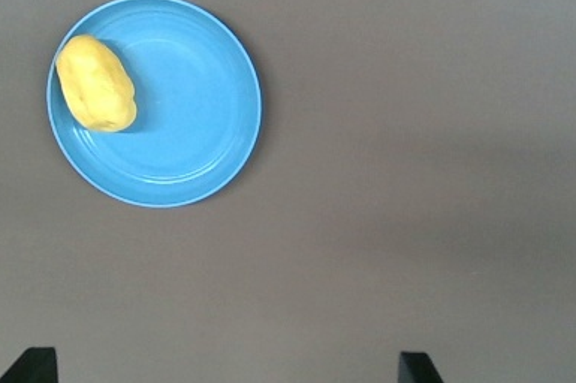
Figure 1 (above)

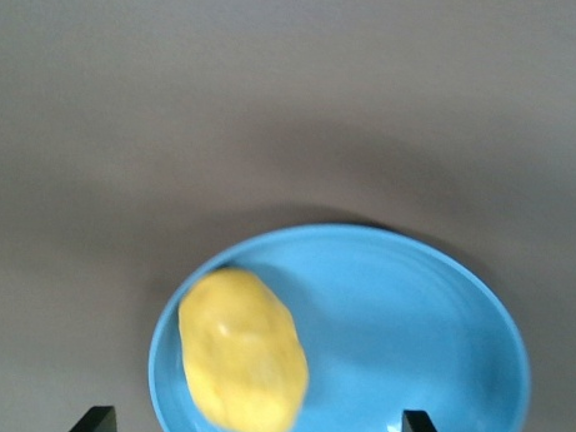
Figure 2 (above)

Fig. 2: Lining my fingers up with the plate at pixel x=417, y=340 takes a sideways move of 3.0 inches to the right.
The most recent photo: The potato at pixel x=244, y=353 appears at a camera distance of 8.6 inches.
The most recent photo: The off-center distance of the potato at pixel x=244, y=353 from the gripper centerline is 0.5 inches to the left.
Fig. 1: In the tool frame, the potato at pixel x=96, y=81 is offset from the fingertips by 5.4 inches to the left, 3.2 inches up and 13.7 inches forward.
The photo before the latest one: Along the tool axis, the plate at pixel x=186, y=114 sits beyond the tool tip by 15.7 inches.
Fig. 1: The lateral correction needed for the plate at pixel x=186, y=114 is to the left.
